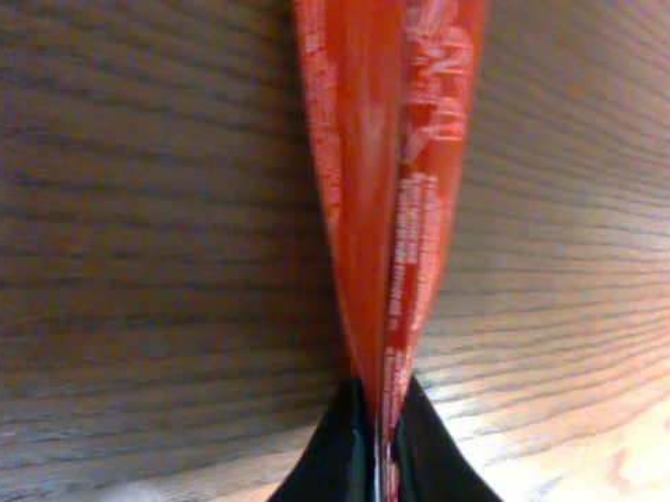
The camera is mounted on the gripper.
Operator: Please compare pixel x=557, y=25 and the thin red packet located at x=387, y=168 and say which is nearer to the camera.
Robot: thin red packet located at x=387, y=168
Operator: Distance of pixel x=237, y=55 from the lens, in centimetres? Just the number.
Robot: 7.1
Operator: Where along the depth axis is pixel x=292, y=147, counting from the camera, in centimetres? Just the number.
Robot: 7.9
